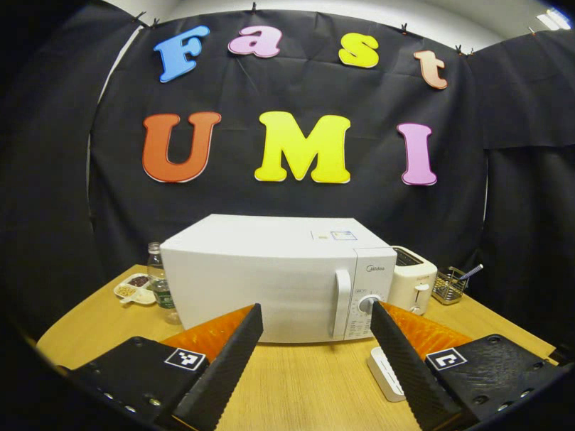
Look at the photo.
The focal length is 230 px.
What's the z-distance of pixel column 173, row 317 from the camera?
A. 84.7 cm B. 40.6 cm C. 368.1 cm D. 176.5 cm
B
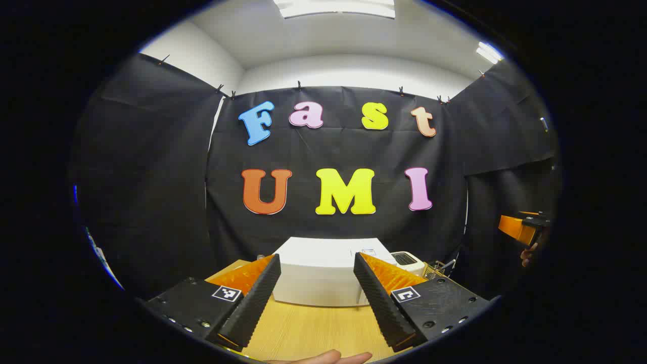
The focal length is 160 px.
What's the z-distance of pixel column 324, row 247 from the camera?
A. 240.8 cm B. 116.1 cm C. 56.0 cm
C
